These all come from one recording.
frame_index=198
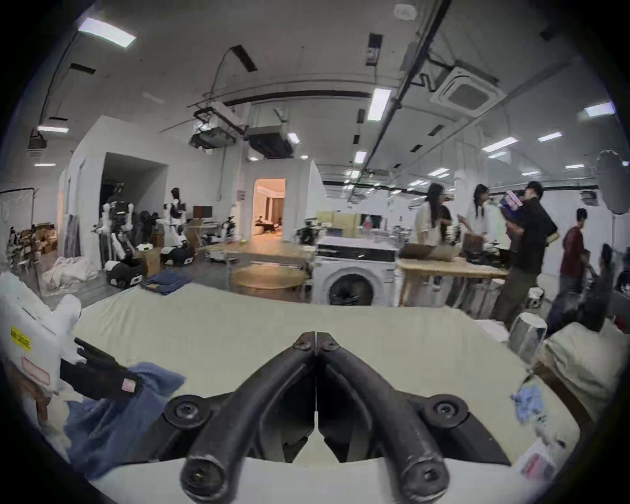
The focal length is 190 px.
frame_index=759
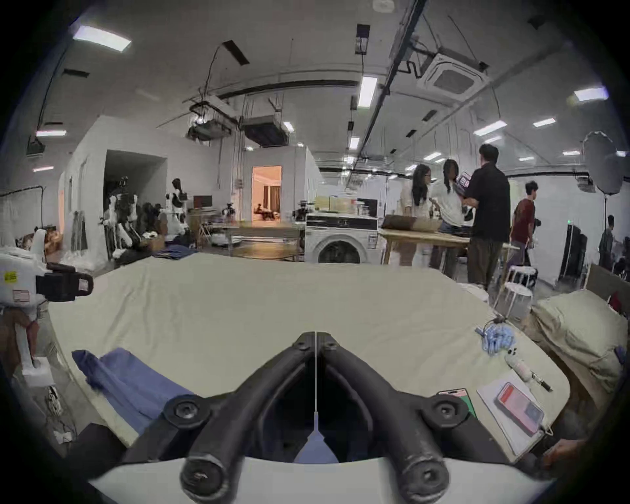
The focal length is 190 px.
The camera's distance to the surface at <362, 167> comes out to 7.79 m.
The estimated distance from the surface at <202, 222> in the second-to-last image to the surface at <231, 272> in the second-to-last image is 3.81 m.
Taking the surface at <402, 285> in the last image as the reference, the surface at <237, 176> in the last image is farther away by 5.01 m.
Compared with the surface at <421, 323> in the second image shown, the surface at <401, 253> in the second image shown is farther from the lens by 1.61 m.
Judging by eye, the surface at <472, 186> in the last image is 1.12 m from the camera.
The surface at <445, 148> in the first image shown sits 5.42 m from the camera.
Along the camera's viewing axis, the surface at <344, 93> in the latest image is 4.97 m out.
